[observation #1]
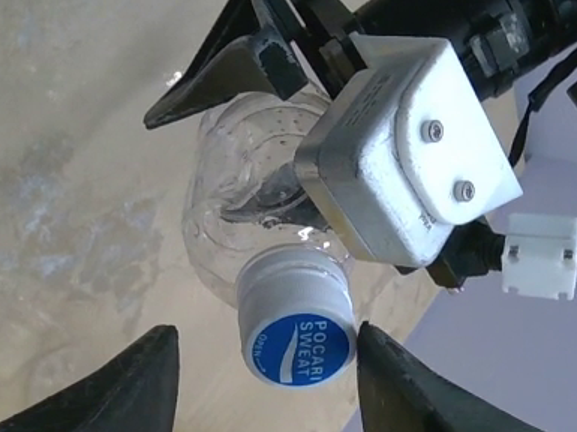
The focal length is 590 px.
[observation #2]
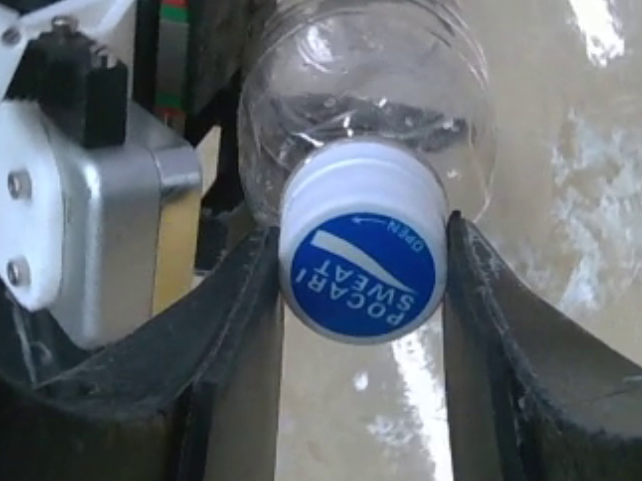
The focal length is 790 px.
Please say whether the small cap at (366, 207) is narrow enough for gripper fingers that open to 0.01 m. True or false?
false
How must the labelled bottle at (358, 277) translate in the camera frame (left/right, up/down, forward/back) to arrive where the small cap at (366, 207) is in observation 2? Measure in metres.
0.001 right, 0.011 up, 0.003 back
